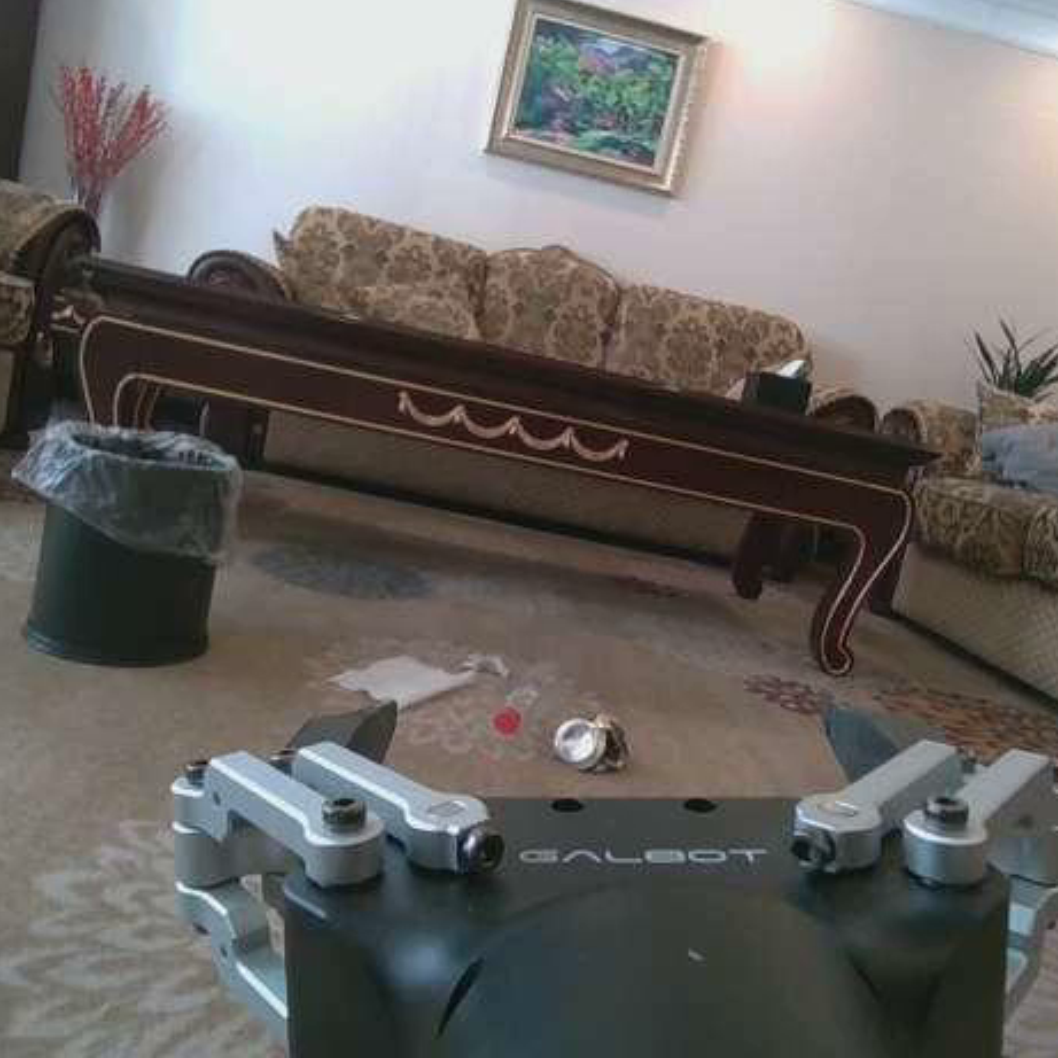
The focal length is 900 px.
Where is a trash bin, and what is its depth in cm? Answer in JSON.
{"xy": [143, 501], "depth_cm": 108.2}
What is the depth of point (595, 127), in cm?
365.8
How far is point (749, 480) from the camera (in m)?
1.802
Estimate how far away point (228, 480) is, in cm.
114.9
